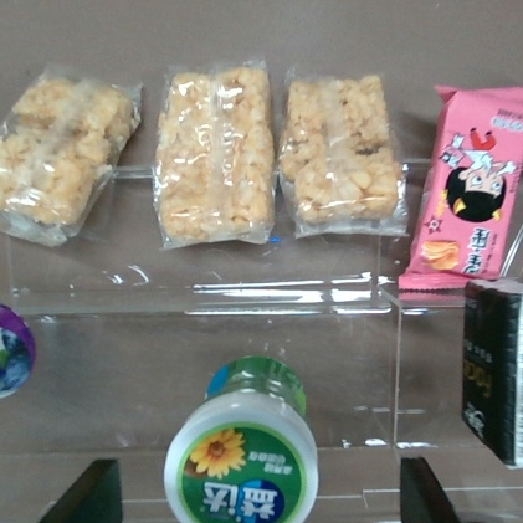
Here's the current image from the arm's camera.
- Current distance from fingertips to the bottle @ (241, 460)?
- 1.6 cm
